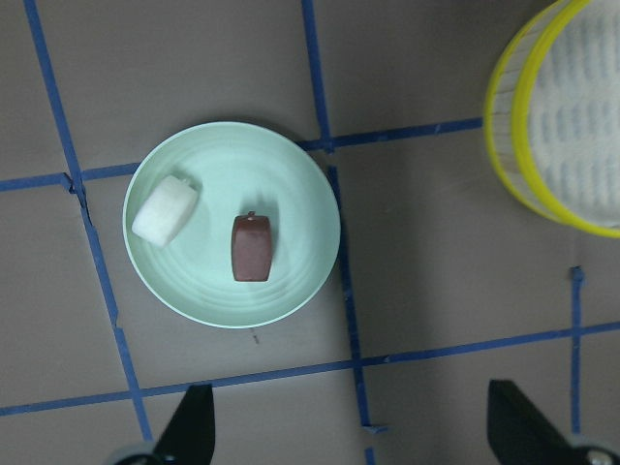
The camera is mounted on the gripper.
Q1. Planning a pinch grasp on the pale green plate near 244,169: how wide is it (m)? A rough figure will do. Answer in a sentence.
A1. For the pale green plate near 244,169, the width is 0.20 meters.

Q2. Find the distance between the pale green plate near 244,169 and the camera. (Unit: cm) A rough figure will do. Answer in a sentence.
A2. In camera coordinates, the pale green plate near 244,169 has a depth of 43 centimeters.

